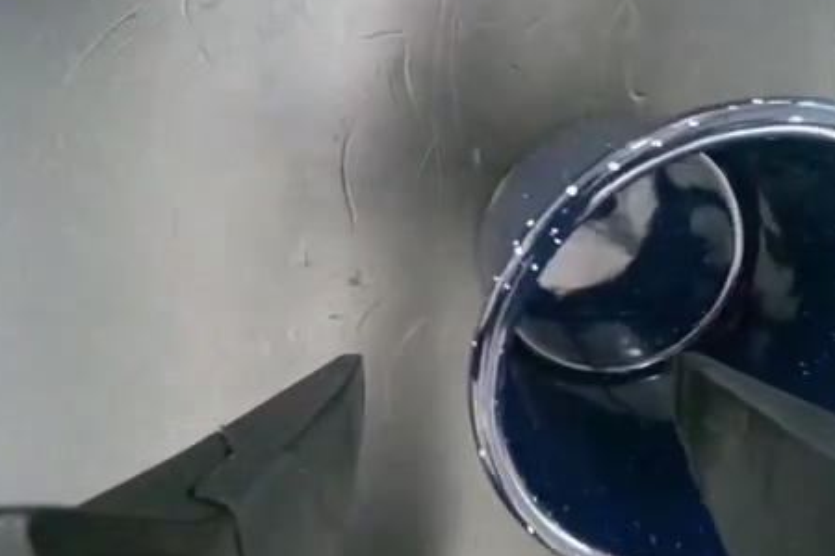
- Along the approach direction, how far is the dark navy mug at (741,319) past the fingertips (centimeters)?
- 7.6 cm
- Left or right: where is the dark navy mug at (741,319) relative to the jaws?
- right
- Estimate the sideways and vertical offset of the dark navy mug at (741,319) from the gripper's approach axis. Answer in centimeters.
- 7.6 cm right, 2.1 cm down
